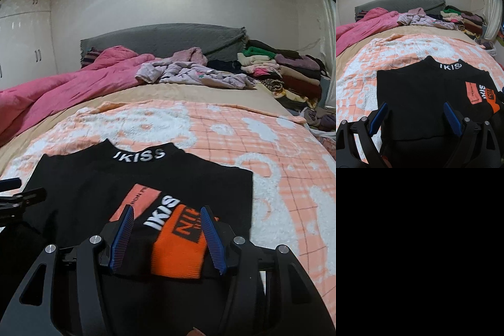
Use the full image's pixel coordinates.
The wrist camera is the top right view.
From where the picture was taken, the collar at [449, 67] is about 9 inches away.
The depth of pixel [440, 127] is 5 inches.
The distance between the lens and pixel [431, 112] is 6 inches.
